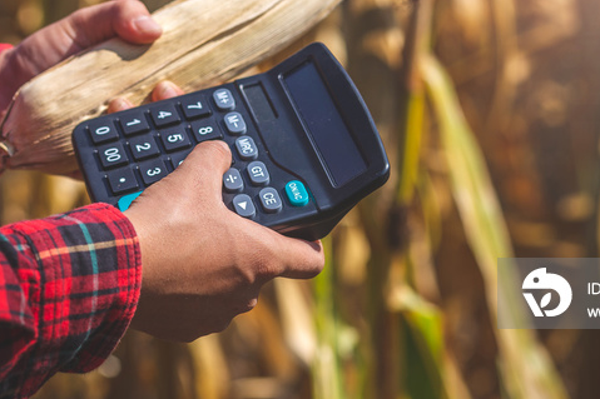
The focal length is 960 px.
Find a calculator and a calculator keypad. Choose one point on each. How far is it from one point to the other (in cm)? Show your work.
Calculator: at (266, 143), depth ≈ 49.8 cm
Calculator keypad: at (174, 140), depth ≈ 48.7 cm
Difference in the image plane ≈ 4.6 cm
Depth difference = 49.8 - 48.7 = 1.1 cm
Distance = √(difference in the image plane² + depth difference²) = √(4.6² + 1.1²) = 4.7 cm
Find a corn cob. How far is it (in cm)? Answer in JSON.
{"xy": [194, 41], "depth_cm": 54.4}
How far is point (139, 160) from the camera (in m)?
0.476
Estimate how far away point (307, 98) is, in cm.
51.6
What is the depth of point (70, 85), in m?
0.521
